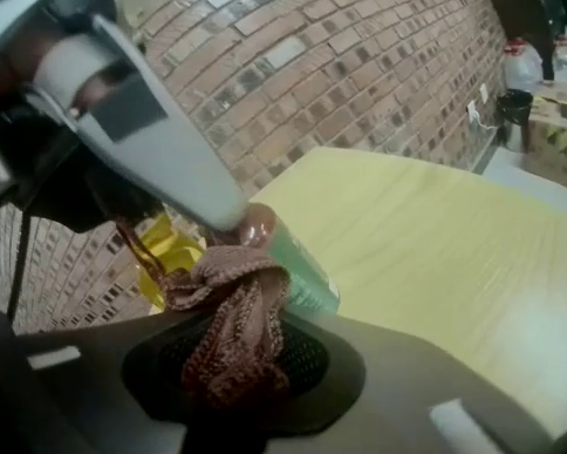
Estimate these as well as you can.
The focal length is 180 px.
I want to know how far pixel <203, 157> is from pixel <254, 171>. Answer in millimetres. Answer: 443 mm.
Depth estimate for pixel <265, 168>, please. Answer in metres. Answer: 0.478 m.
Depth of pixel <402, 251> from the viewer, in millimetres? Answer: 147 mm.
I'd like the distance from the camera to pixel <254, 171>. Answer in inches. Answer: 18.7 in.
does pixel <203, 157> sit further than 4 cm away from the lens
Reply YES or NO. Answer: YES.
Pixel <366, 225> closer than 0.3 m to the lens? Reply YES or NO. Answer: YES.
